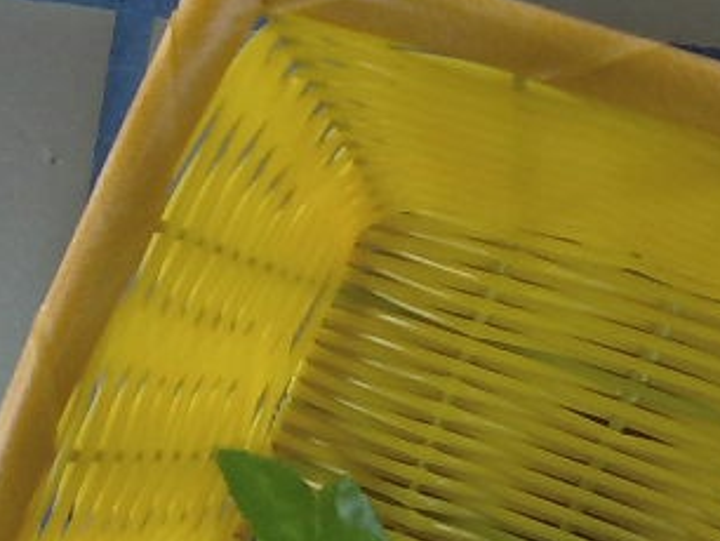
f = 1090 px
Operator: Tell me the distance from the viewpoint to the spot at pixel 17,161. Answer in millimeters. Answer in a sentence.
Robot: The z-distance from the camera to the spot at pixel 17,161 is 277 mm.
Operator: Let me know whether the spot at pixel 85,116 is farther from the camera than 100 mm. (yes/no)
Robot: yes
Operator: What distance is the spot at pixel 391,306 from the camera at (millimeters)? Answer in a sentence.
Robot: The camera is separated from the spot at pixel 391,306 by 247 mm.
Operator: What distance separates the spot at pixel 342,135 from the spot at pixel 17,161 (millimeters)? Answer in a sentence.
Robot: The distance of the spot at pixel 342,135 from the spot at pixel 17,161 is about 99 mm.
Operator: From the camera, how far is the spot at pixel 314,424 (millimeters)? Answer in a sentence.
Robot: Seen from the camera, the spot at pixel 314,424 lies at a depth of 249 mm.
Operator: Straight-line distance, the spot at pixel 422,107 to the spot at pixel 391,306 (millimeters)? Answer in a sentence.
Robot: As the crow flies, the spot at pixel 422,107 to the spot at pixel 391,306 is 61 mm.
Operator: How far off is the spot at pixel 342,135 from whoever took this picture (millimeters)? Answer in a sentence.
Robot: The spot at pixel 342,135 lies at roughly 223 mm from the camera.
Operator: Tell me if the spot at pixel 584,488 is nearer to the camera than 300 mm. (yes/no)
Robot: yes
